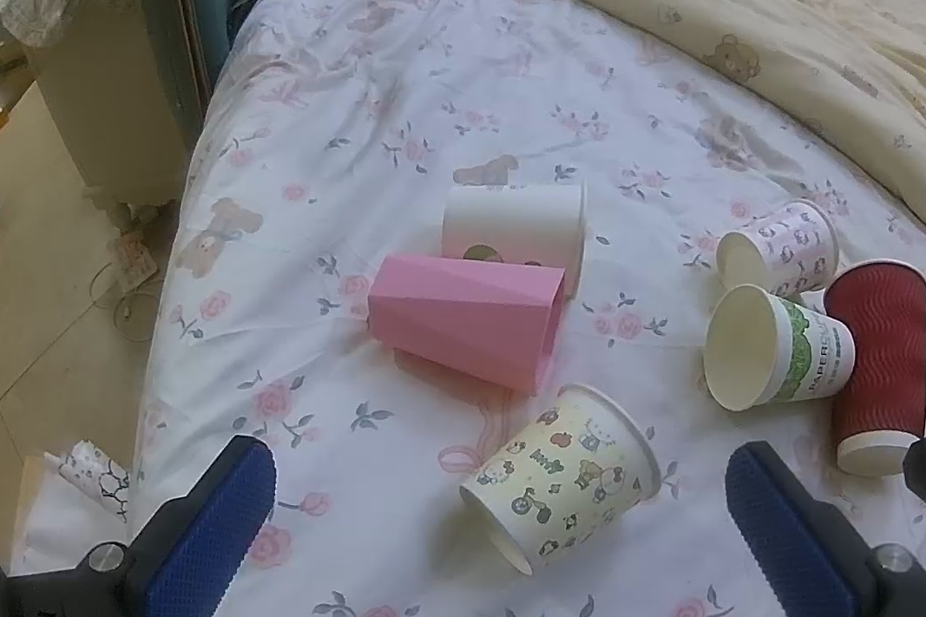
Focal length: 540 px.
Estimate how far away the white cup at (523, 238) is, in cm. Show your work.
Physical span ≈ 8.2 cm
Opposite edges: (441, 236), (584, 241)
Span in the image = √((584 - 441)² + (241 - 236)²) = 143 px
Depth = focal length · physical span / span in the image = 540 · 8.2 / 143 = 31.0 cm
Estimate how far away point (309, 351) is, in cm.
28.5
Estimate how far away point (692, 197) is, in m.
0.42
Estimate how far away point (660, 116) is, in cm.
48.6
